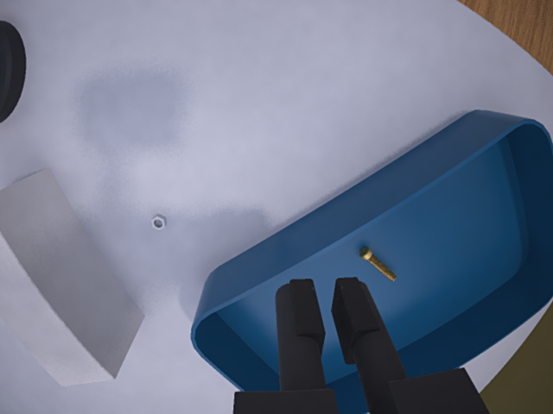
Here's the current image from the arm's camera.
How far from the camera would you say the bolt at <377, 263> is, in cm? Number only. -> 21.9
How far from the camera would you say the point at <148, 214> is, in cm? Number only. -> 21.2
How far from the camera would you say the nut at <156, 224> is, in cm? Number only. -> 21.2
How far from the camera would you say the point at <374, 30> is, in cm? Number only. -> 17.2
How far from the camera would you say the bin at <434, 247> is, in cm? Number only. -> 22.5
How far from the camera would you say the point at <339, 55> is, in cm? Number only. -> 17.8
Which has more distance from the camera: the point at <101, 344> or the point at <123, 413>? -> point at <123, 413>
